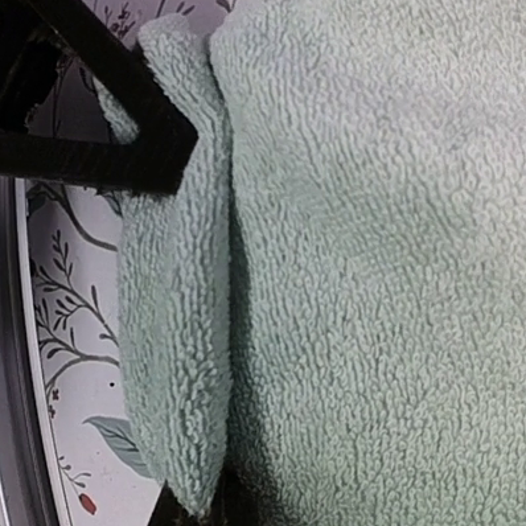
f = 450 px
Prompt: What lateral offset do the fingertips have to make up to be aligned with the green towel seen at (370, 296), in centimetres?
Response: right by 3.3 cm

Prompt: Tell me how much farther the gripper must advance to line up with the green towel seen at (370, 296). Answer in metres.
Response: around 0.012 m

